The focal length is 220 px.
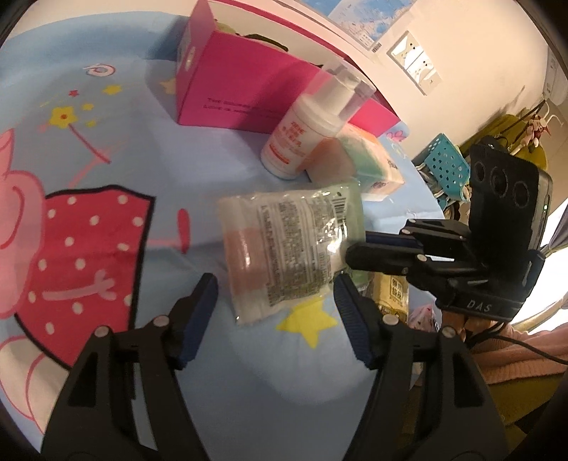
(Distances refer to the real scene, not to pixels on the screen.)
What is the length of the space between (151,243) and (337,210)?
0.11 meters

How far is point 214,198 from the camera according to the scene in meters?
0.15

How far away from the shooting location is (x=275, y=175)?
197 mm

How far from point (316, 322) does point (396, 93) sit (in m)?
0.61

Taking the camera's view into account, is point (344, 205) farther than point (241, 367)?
Yes

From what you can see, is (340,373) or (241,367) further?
(340,373)

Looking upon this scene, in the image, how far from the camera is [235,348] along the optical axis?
0.11 metres

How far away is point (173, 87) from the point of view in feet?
0.62

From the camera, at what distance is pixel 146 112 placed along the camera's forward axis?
15.5cm

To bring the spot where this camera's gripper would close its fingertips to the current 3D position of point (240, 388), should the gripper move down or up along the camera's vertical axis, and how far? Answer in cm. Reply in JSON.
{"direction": "down", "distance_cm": 5.8}

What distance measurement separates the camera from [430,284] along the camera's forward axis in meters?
0.10

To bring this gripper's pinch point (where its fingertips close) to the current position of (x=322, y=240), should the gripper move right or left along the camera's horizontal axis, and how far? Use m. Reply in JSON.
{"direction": "right", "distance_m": 0.028}

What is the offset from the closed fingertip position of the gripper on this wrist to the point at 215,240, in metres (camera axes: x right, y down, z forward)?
(-0.038, -0.024, 0.006)

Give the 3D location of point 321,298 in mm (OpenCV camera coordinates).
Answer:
(35, 57, 157)

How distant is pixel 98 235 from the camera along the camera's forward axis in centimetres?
9.5

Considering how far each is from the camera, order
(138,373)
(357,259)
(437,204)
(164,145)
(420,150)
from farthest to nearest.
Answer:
1. (420,150)
2. (437,204)
3. (164,145)
4. (357,259)
5. (138,373)

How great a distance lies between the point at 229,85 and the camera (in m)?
0.15

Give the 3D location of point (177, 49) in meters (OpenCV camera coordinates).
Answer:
(-0.138, -0.246, 0.212)

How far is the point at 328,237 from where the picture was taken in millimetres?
128

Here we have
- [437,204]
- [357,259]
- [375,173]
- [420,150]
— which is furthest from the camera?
[420,150]

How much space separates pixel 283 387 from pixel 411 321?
0.15 meters

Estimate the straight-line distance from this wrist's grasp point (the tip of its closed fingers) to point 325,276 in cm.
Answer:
3.1

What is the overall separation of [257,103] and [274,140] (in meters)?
0.04

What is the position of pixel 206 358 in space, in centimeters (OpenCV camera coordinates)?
(-3.7, 7.2, 9.7)

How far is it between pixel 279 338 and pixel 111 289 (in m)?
0.10

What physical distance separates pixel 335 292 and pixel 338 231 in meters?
0.04

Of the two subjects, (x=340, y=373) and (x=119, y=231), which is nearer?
(x=119, y=231)
